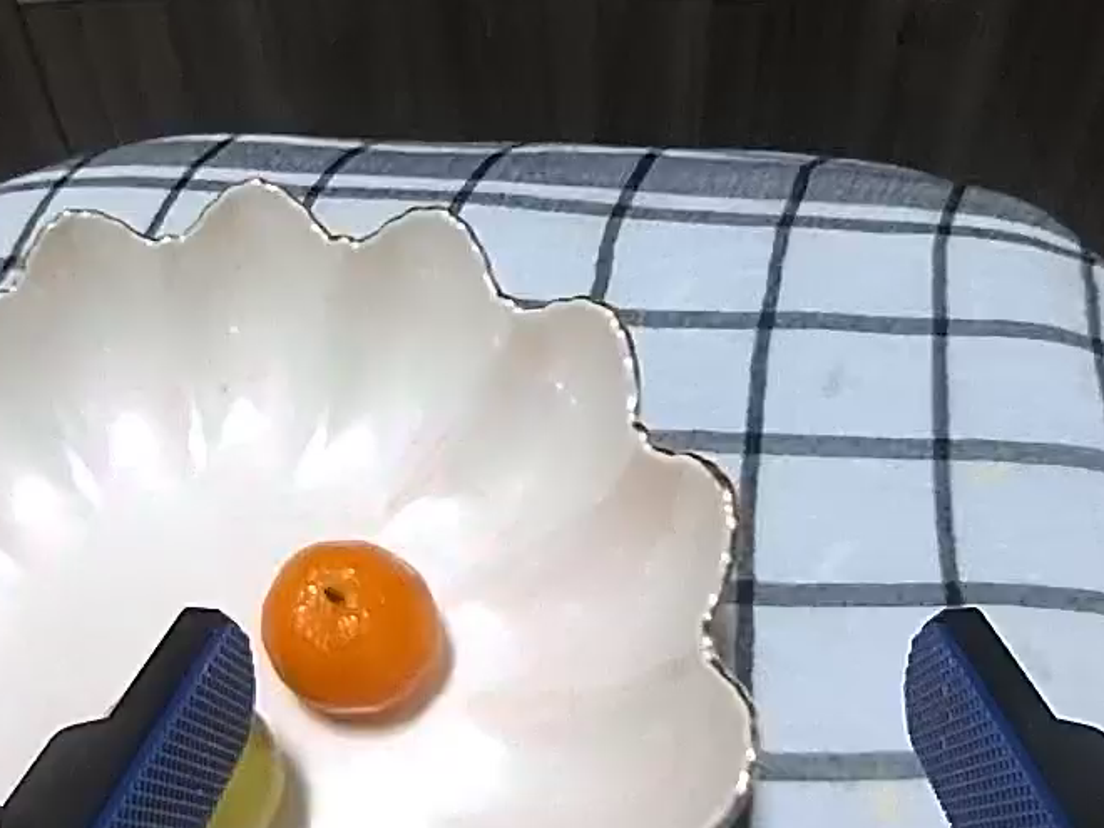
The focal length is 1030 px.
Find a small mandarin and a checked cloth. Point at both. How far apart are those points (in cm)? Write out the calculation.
Small mandarin: at (347, 619), depth: about 24.0 cm
Checked cloth: at (942, 408), depth: about 32.7 cm
Gap across the image: about 18.3 cm
Depth gap = 32.7 - 24.0 = 8.7 cm
Distance = sqrt(gap across the image^2 + depth gap^2) = sqrt(18.3^2 + 8.7^2) = 20.3 cm
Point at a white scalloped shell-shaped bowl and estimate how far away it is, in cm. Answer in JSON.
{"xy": [106, 447], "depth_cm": 30.4}
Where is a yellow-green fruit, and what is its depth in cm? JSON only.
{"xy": [263, 787], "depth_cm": 22.4}
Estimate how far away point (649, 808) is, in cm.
20.4
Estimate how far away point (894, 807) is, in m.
0.240
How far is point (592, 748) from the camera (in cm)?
23.5
